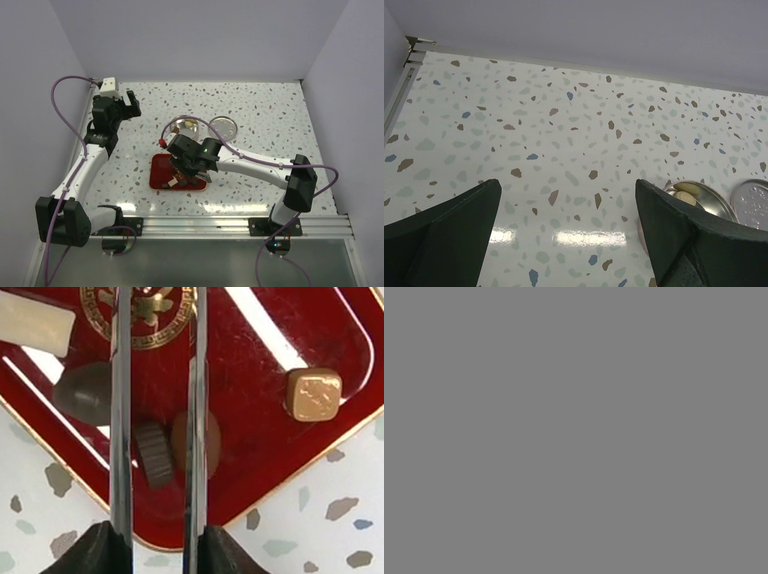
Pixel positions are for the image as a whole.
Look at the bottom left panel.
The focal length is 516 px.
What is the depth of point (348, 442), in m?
0.284
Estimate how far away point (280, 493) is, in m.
0.293
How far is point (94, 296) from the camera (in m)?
0.243
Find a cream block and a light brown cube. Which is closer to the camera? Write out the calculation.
Cream block: pixel (32, 324), depth ~ 22.8 cm
Light brown cube: pixel (314, 393), depth ~ 25.9 cm
Compare the depths: 22.8 < 25.9
Closer: cream block
